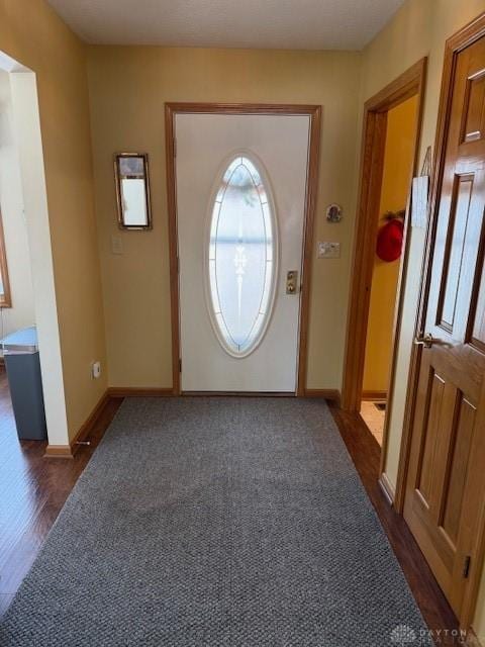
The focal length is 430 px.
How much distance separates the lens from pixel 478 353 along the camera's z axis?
143 centimetres

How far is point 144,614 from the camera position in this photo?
5.21ft

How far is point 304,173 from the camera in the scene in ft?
9.90

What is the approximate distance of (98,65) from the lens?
283cm

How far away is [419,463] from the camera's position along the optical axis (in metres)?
1.92

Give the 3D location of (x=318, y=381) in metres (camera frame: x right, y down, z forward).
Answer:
(0.61, 0.46, 3.40)

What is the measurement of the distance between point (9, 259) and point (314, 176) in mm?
2765

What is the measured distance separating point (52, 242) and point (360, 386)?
7.59 feet

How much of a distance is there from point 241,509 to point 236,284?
1612 mm

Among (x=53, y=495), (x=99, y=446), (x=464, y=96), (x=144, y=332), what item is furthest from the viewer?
(x=144, y=332)

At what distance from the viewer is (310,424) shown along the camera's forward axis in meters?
3.01

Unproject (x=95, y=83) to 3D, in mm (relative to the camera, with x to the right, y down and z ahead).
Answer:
(-984, -1607, 2859)

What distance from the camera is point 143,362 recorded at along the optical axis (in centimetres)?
336

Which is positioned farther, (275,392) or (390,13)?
(275,392)

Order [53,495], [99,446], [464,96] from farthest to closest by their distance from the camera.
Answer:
[99,446], [53,495], [464,96]

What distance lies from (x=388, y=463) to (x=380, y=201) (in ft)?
5.91

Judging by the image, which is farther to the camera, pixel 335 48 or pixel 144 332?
pixel 144 332

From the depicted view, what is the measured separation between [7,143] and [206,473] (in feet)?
10.4

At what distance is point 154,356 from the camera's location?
11.0ft

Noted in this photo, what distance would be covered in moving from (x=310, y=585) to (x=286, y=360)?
1814mm

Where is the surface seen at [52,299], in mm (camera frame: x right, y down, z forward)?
(-1053, -131, 2361)

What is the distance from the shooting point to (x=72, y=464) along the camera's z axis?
99.1 inches

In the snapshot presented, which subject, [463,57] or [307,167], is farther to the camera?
[307,167]
